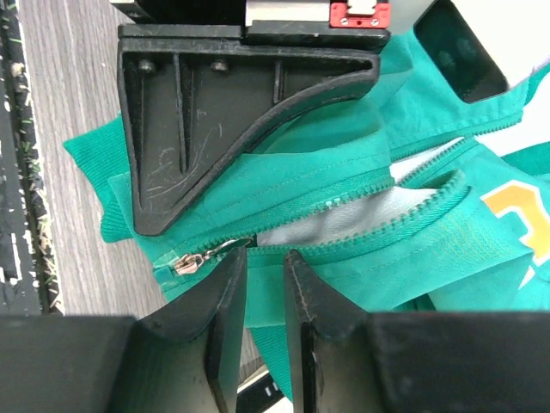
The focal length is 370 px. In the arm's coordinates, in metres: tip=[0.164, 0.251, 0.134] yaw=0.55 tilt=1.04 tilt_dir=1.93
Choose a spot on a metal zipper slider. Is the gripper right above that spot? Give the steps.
Metal zipper slider: at (190, 262)
Spot straight below the gripper: (256, 256)
Error right in the image ≈ -0.025 m
Error up in the image ≈ -0.003 m
Image right, in the arm's axes = (cos(yaw), sin(yaw)) = (cos(0.55), sin(0.55)) = (0.853, 0.523)
Image up, in the arm's axes = (-sin(yaw), cos(yaw)) = (-0.523, 0.853)
Move = error right · image right + error up · image up = -0.025 · (0.853, 0.523) + (-0.003) · (-0.523, 0.853) = (-0.020, -0.016) m
Goal = tip + move = (0.164, 0.251) + (-0.020, -0.016) = (0.144, 0.235) m
Distance to move = √((-0.020)² + (-0.016)²) = 0.026 m
Lined up (within 0.02 m)? 0.026 ≥ 0.02, so no
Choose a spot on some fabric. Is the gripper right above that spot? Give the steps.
Fabric: at (476, 240)
Spot straight below the gripper: (256, 256)
Error right in the image ≈ 0.080 m
Error up in the image ≈ 0.006 m
Image right, in the arm's axes = (cos(yaw), sin(yaw)) = (cos(0.55), sin(0.55)) = (0.853, 0.523)
Image up, in the arm's axes = (-sin(yaw), cos(yaw)) = (-0.523, 0.853)
Move = error right · image right + error up · image up = 0.080 · (0.853, 0.523) + 0.006 · (-0.523, 0.853) = (0.065, 0.047) m
Goal = tip + move = (0.164, 0.251) + (0.065, 0.047) = (0.229, 0.298) m
Distance to move = √(0.065² + 0.047²) = 0.080 m
Lined up (within 0.02 m)? 0.080 ≥ 0.02, so no
